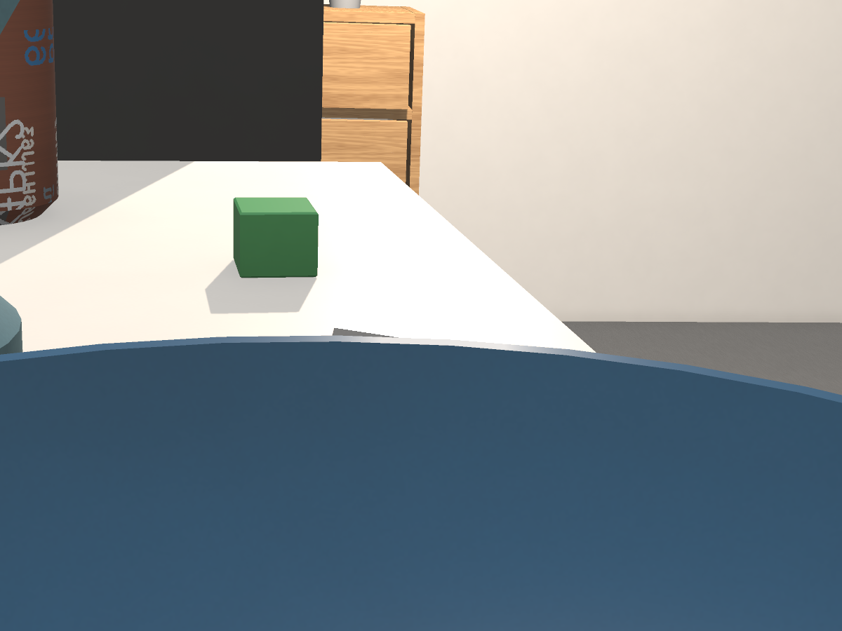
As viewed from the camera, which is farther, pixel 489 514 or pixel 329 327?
pixel 329 327

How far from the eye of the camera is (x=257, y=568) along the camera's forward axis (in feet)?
0.58

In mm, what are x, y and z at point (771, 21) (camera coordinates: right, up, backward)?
(861, 723, -3467)

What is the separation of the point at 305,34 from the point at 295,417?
755 millimetres

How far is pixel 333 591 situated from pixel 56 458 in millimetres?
38

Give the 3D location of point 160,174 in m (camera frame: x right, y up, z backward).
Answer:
(-0.109, 0.059, -0.590)

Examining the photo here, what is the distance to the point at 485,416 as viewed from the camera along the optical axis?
187 millimetres

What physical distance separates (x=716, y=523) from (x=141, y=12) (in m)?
0.78

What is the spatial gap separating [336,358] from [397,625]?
0.04 m

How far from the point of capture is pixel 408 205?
21.34 inches

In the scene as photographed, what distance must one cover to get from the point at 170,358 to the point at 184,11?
2.454ft

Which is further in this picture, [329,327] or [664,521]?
[329,327]

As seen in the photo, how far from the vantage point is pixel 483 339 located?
35.9 cm

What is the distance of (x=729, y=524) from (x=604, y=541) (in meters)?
0.02

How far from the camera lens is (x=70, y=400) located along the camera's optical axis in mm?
178

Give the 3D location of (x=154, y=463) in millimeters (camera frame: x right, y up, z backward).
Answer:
(-34, -19, -180)

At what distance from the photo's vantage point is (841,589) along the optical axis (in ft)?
0.54

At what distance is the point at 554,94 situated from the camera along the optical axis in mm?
3454

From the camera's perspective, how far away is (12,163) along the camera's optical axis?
0.47 metres

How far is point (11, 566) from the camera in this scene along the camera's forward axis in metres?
0.17

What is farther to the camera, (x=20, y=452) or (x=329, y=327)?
(x=329, y=327)
